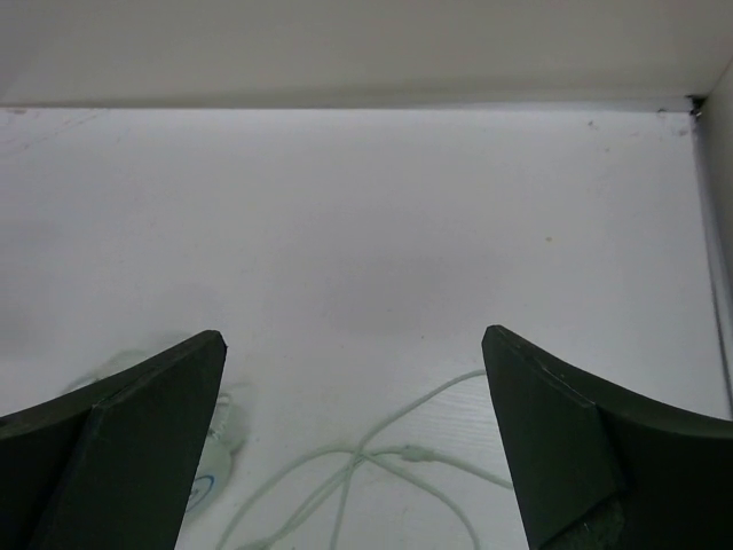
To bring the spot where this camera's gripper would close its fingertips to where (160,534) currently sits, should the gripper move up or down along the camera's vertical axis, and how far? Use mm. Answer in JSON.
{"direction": "down", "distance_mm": 40}

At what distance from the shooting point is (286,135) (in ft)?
2.119

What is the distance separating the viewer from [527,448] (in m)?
0.110

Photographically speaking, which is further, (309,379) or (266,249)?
(266,249)

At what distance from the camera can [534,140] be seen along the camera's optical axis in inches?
22.38

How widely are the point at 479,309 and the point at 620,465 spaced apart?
425 mm

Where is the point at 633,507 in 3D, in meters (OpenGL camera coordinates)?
(0.039, -0.034, -0.066)

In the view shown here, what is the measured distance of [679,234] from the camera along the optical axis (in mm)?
483

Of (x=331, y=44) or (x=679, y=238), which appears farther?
(x=331, y=44)

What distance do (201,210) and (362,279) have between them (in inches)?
10.06

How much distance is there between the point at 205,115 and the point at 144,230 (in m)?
0.210

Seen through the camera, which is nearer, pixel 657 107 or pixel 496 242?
pixel 496 242

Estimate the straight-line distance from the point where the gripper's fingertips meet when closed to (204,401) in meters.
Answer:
0.049

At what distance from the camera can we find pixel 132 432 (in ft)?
0.301

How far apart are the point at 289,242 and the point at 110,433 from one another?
0.490 meters

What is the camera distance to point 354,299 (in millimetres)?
518

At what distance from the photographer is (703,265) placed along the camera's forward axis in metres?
0.465

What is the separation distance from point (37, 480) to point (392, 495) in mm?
404

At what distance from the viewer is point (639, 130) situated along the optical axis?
0.549m

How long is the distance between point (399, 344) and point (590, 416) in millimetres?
410

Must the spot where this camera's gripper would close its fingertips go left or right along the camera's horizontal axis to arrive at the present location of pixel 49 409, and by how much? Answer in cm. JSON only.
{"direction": "left", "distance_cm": 5.5}

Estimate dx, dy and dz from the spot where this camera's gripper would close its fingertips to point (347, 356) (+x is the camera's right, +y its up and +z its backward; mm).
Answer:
(-18, -66, -341)

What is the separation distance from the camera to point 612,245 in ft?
1.611

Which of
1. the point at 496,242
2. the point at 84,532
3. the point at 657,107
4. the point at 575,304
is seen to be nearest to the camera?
the point at 84,532

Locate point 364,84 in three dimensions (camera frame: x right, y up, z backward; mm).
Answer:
(-6, 272, -633)

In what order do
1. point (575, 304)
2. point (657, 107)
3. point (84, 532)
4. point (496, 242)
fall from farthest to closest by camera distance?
point (657, 107), point (496, 242), point (575, 304), point (84, 532)

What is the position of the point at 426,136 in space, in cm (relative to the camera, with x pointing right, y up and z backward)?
(7.7, 18.8, -60.1)
